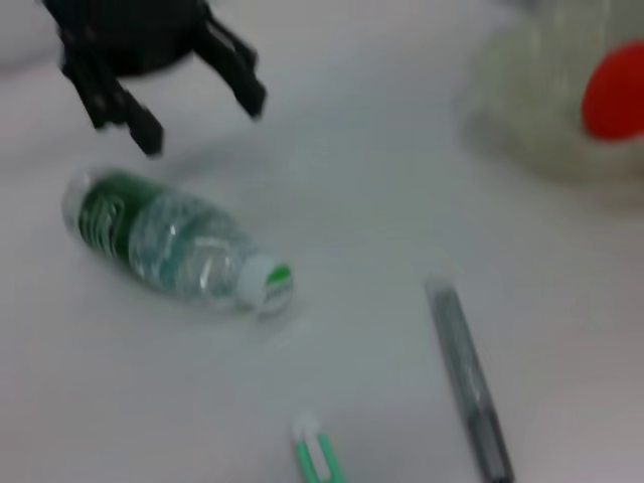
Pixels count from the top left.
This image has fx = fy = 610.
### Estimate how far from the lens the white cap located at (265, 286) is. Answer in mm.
Around 337 mm.

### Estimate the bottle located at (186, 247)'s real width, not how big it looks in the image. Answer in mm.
Around 59 mm.

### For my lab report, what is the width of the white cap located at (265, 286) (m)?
Around 0.033 m.

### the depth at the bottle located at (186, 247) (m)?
Around 0.356 m.

